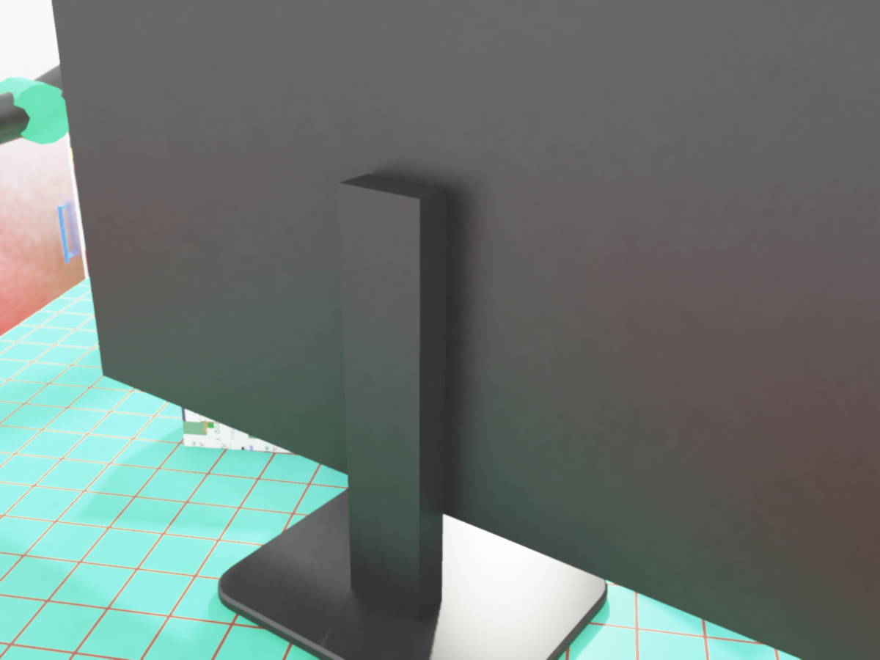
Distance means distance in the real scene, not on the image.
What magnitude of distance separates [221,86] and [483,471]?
11.11 inches

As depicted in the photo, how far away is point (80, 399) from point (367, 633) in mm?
436

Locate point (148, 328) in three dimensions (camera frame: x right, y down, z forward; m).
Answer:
(-0.215, -0.001, 0.721)

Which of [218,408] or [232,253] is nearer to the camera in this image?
[232,253]

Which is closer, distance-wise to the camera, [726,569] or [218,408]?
[726,569]

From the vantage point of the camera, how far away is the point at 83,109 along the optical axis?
0.68 m

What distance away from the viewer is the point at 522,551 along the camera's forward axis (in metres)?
0.68

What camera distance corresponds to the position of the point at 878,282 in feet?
1.34

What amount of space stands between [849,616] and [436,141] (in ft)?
1.02

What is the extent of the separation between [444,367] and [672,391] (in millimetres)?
137

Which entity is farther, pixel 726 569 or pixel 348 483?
pixel 348 483

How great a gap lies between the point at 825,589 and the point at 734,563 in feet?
0.14

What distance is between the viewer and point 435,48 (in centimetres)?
49.8

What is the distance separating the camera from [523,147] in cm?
48.7

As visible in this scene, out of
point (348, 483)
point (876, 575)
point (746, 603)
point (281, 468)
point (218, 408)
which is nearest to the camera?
point (876, 575)

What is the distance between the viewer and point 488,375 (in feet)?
1.79

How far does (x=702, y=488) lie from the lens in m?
0.49

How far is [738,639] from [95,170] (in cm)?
53.8

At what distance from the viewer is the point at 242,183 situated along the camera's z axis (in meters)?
0.61

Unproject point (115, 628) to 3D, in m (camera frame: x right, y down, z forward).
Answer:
(-0.204, 0.187, 0.614)

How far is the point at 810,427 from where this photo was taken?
0.45 meters

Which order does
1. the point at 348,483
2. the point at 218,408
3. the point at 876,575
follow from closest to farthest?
the point at 876,575
the point at 348,483
the point at 218,408

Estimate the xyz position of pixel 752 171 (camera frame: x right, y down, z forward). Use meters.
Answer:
(0.136, -0.069, 0.424)
